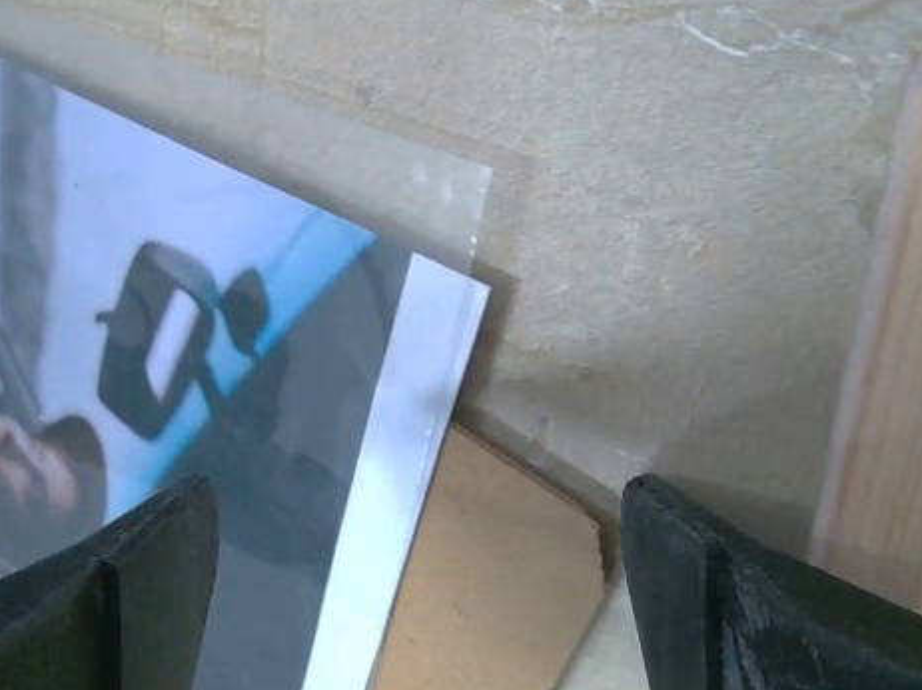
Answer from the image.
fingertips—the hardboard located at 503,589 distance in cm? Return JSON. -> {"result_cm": 3.2}
